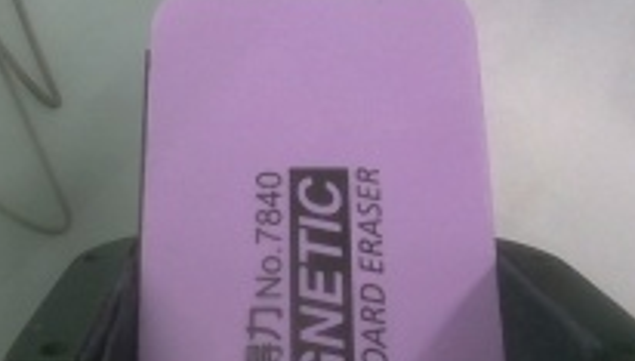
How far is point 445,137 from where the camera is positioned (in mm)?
92

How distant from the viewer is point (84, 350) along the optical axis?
6.7 cm

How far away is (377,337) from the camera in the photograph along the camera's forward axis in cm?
8.4

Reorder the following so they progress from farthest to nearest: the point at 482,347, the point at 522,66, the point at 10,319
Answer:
the point at 522,66, the point at 10,319, the point at 482,347

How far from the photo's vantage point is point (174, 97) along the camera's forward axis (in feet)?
0.292

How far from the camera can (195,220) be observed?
86 mm

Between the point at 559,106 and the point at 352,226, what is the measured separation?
7.69 inches

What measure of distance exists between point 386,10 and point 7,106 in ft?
0.258

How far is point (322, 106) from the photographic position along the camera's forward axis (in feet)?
0.293

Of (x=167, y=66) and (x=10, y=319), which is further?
(x=10, y=319)

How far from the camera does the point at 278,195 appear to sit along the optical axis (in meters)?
0.087

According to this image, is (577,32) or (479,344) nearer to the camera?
(479,344)

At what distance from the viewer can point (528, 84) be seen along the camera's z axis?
0.872 feet

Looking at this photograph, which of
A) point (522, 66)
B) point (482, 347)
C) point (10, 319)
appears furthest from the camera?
point (522, 66)

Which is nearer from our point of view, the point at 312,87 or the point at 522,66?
the point at 312,87

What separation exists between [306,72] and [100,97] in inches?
2.93

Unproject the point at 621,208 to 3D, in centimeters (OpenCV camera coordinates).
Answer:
(10.0, 1.0, 23.3)

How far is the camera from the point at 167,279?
0.084 meters

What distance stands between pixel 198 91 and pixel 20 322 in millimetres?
82

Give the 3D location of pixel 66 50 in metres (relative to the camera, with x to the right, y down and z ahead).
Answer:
(-0.053, -0.027, 0.138)

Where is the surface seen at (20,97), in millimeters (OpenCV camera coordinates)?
(-60, -17, 131)

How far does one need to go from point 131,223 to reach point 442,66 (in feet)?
0.314

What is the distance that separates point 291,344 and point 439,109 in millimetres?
37
